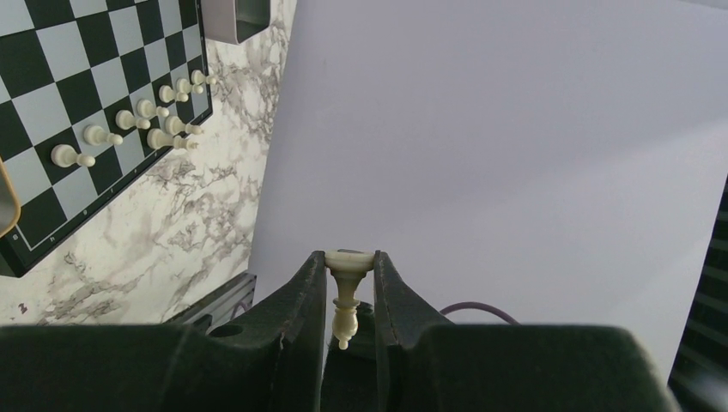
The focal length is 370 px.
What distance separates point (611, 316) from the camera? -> about 79.7 centimetres
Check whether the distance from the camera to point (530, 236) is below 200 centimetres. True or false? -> true
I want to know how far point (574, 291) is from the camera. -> about 79.7 centimetres
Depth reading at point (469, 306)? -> about 80.6 centimetres
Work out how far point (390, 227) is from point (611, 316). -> about 51.6 centimetres
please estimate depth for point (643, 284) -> about 78.5 centimetres
